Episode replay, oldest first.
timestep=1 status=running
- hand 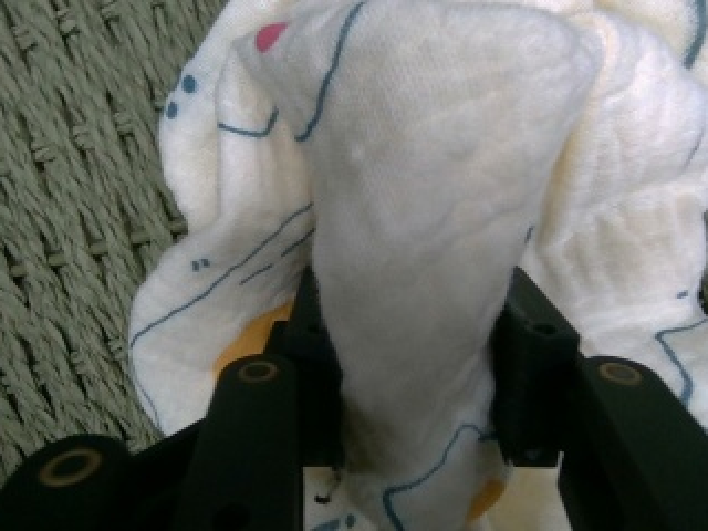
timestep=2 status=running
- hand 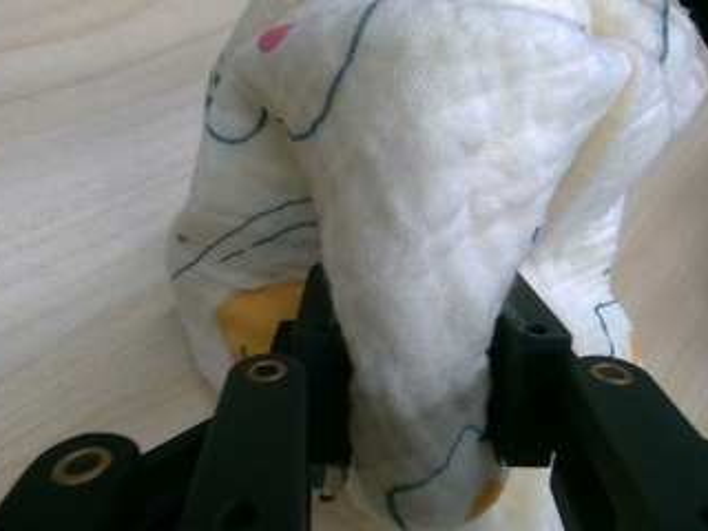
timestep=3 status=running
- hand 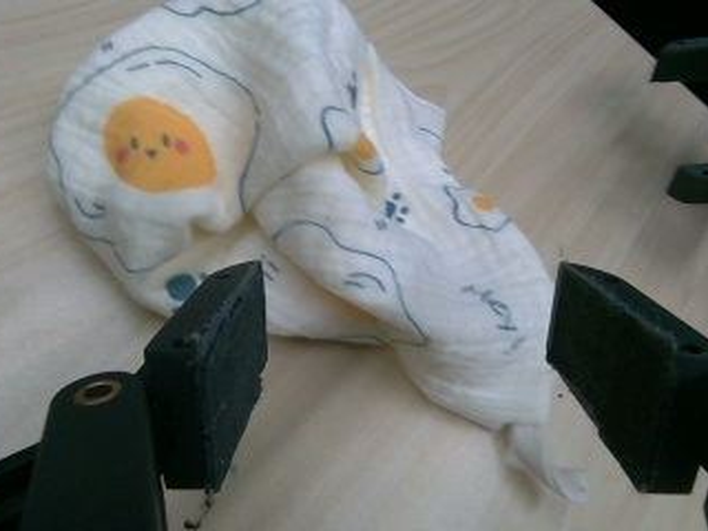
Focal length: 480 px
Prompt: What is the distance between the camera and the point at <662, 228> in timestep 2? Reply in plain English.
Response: The depth is 249 mm.

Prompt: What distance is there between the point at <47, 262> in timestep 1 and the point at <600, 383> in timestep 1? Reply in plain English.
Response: 121 mm or so.

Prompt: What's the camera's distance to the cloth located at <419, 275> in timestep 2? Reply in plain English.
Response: I'd say 71 mm.

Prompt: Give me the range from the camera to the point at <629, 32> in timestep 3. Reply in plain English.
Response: The point at <629, 32> in timestep 3 sits about 379 mm away.

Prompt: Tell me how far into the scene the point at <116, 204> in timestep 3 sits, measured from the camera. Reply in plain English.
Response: Somewhere near 139 mm.

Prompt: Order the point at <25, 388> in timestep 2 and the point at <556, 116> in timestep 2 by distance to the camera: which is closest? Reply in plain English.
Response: I'd say the point at <556, 116> in timestep 2.

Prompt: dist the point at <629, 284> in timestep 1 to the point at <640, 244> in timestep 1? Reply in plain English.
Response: 8 mm

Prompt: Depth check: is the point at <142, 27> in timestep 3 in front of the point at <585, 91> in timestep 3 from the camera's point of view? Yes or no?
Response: yes

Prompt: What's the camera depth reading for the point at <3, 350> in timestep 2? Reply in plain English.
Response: Around 118 mm.

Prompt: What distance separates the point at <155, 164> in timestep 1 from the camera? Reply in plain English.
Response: I'd estimate 111 mm.

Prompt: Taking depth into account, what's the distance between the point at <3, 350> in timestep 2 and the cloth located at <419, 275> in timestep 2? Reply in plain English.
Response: I get 108 mm.

